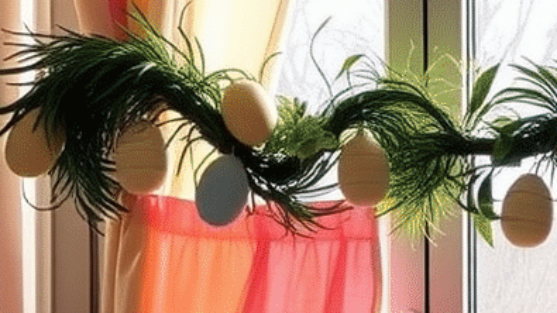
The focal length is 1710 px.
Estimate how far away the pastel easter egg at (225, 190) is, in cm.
202.0
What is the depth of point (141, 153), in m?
2.02
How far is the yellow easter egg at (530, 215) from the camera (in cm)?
199.6
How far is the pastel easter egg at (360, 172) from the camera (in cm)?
199.1
